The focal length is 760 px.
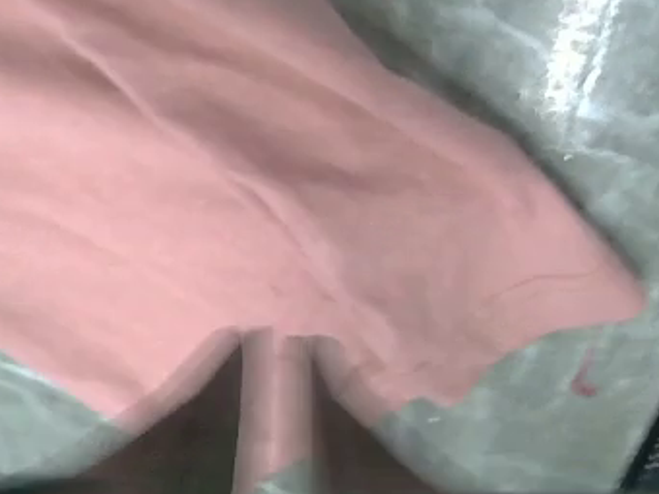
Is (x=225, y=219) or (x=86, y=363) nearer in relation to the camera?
(x=225, y=219)

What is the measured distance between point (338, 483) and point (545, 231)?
0.188 metres

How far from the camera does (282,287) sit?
0.283 m

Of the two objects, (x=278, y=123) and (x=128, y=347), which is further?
(x=128, y=347)

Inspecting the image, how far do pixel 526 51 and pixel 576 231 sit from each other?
0.063 metres

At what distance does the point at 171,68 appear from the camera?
0.234 meters

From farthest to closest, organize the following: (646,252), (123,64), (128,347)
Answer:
(128,347) → (646,252) → (123,64)

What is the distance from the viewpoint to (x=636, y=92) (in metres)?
0.227

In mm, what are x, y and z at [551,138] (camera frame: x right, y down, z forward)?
(69, -34, 239)

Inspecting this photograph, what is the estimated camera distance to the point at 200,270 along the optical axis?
0.928 ft

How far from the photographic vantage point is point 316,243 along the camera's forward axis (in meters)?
0.267

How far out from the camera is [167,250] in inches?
10.98

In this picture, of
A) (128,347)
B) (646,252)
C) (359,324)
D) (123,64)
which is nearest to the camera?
(123,64)

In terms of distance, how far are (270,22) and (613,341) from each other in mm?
166

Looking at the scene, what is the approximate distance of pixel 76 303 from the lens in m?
0.299

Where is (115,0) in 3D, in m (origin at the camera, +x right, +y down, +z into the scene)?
(-0.063, -0.073, 0.223)

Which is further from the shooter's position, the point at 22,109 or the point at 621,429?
the point at 621,429

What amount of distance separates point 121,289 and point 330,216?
0.091 m

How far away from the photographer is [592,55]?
223 millimetres

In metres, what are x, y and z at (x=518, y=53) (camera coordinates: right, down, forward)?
(0.055, -0.057, 0.226)

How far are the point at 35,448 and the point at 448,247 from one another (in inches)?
8.76

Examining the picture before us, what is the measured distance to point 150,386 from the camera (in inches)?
12.58

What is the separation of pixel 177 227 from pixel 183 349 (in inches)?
2.34
